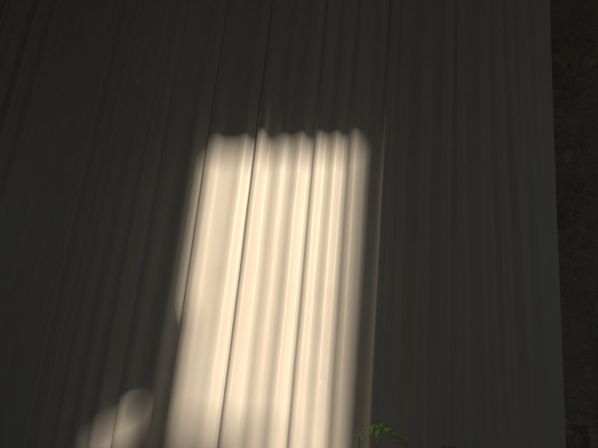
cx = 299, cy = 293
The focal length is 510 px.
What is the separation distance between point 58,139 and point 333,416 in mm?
4707

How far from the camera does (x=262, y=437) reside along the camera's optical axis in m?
4.78

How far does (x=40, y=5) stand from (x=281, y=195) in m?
4.70

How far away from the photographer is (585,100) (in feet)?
16.8

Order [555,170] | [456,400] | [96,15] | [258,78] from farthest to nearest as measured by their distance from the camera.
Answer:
1. [96,15]
2. [258,78]
3. [555,170]
4. [456,400]

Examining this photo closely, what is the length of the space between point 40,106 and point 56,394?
3680 mm

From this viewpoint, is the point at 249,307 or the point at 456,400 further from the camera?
the point at 249,307

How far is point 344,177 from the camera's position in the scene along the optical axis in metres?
5.34

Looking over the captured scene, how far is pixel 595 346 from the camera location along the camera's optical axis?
4.52 m

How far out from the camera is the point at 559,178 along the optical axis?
16.3ft

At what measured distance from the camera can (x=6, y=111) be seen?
662 cm

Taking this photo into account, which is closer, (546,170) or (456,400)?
(456,400)

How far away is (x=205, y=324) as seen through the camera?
522 cm

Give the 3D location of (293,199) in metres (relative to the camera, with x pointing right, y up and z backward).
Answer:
(-0.06, 0.97, -5.33)

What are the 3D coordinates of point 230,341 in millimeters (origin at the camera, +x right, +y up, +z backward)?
(-689, -485, -5155)

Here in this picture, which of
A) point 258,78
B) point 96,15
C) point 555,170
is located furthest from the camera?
point 96,15

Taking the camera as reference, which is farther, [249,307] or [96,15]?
[96,15]

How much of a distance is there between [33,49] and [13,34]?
0.60 meters

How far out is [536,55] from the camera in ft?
17.0

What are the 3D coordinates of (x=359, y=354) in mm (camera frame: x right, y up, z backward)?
(568, -574, -4824)

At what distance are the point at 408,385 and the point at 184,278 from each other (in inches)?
101

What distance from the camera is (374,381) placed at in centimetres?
461

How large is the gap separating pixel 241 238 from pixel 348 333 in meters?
1.55
